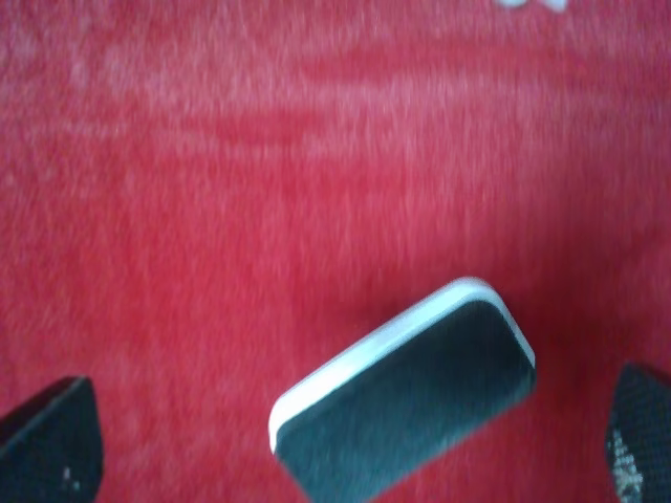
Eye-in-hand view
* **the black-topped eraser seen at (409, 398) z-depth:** 29.4 cm
